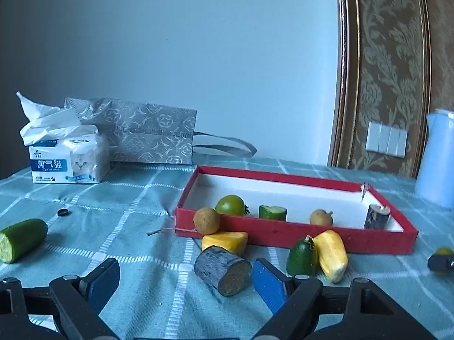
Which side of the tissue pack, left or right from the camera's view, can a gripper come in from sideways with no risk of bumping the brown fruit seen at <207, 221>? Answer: left
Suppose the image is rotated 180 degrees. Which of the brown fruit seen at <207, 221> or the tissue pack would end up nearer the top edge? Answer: the brown fruit
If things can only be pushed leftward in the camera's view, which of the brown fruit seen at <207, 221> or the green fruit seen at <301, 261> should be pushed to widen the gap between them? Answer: the brown fruit
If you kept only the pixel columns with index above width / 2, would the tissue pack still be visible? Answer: no
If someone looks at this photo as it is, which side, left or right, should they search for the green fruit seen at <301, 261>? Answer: right
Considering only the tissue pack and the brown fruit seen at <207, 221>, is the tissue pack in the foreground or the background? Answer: the background
